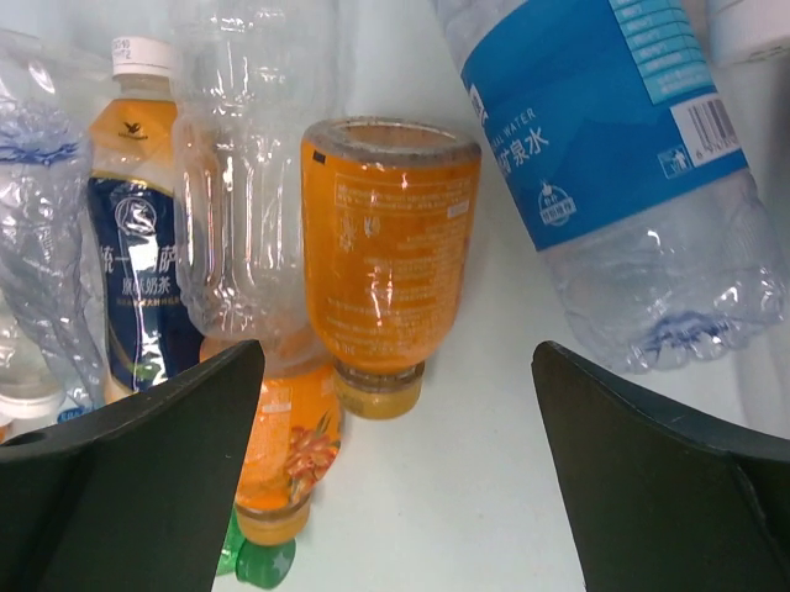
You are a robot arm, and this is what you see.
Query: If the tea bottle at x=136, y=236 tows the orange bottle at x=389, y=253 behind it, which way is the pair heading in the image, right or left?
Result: left
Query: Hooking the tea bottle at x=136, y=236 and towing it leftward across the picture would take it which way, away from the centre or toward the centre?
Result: away from the centre
